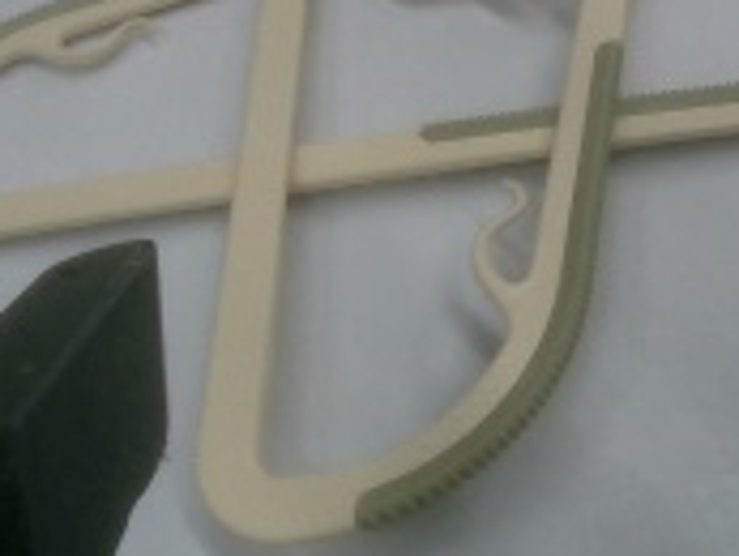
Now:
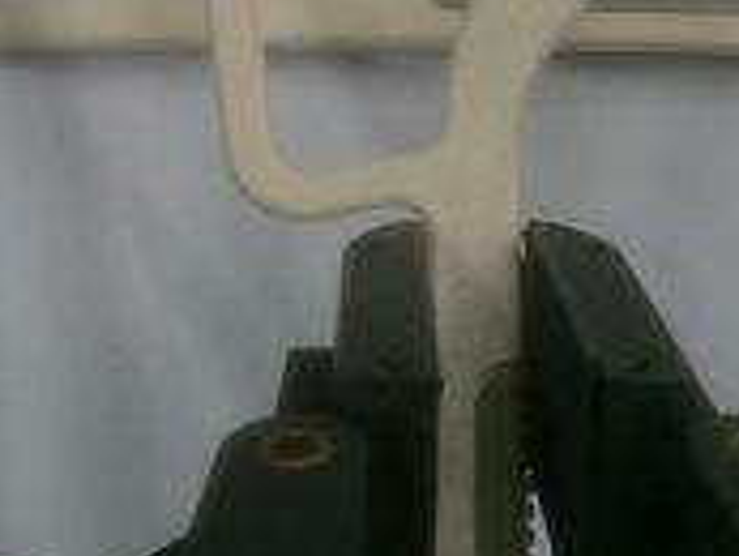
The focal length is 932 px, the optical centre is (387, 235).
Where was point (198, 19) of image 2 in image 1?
[233, 180]
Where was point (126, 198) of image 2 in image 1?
[188, 328]
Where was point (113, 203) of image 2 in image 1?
[178, 333]
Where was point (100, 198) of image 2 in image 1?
[167, 331]
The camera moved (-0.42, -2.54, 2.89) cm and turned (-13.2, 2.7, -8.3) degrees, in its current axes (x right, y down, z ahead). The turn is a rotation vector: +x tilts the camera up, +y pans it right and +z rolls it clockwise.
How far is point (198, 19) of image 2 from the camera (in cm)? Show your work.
Same point in image 1: (233, 180)
Lens distortion: small
Corrected for the turn = (233, 180) rotated by (13.2, -2.7, 8.3) degrees = (206, -70)
Shift in y = -70 - 19 = -89 px
Pixels from centre = -70 - 235 = -305 px
Depth = (focal length × move down - pixels from centre × move ahead) / shift = (932 × (-2.54) - (-305) × 2.89) / (-89) = (-2367.28 - (-881.45)) / (-89) = -1485.83 / (-89) = 16.7 cm
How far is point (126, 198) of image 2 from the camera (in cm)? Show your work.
Same point in image 1: (188, 328)
Lens distortion: small
Corrected for the turn = (188, 328) rotated by (13.2, -2.7, 8.3) degrees = (144, 79)
Shift in y = 79 - 198 = -119 px
Pixels from centre = 79 - 235 = -156 px
Depth = (focal length × move down - pixels from centre × move ahead) / shift = (932 × (-2.54) - (-156) × 2.89) / (-119) = (-2367.28 - (-450.84)) / (-119) = -1916.44 / (-119) = 16.1 cm
